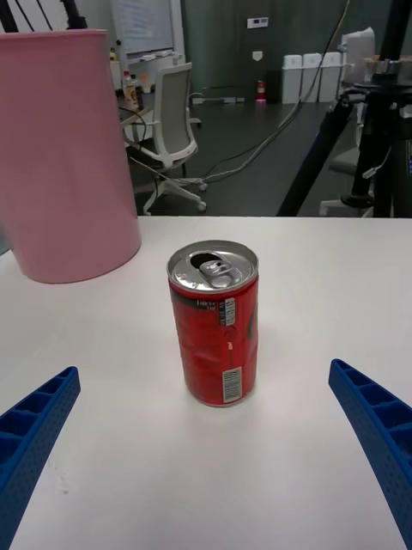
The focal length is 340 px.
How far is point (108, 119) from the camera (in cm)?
31.8
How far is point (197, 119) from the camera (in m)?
5.03
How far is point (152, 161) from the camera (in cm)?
226.3
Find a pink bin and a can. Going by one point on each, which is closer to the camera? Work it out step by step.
Pink bin: at (66, 155), depth ~ 29.8 cm
Can: at (214, 322), depth ~ 18.5 cm
Compare the depths: 18.5 < 29.8
Closer to the camera: can
